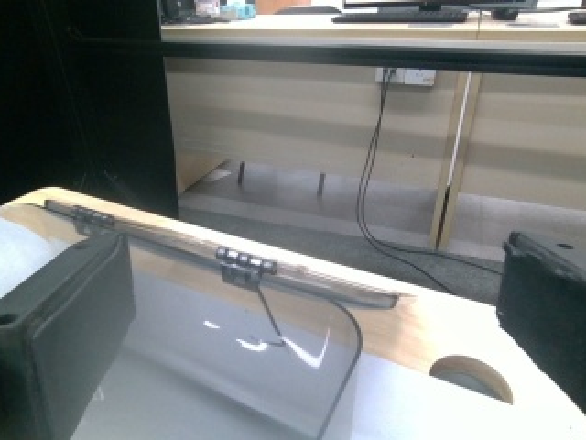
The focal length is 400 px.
Roughly how far is the spot at pixel <290, 345> from the lid near <259, 358> in the actual scene (mm)? Tell me briefly.
Answer: 22 mm or so.
Which one is more in the foreground, the lid near <259, 358> or the hinges near <246, 266>? Tell me briefly.
Answer: The hinges, it seems.
How distant is the hinges near <246, 266> from the spot at pixel <281, 116> (mm)? Tell me briefly.
Answer: approx 1308 mm
Would the spot at pixel <356, 143> be more than 700 mm from the camera in this shot? Answer yes or no.
Answer: yes
Give the 3D distance separating the spot at pixel <383, 374> and the spot at pixel <17, 140>. Answer in mm. Answer in a sentence.
Answer: That's roughly 1396 mm.
At what distance from the camera does the spot at pixel <17, 140> appear (mm)? Tell me briefly.
Answer: Roughly 1222 mm.
From the camera, how far is the spot at pixel <281, 116> (mm)? Tell me briefly.
Answer: Roughly 1433 mm.
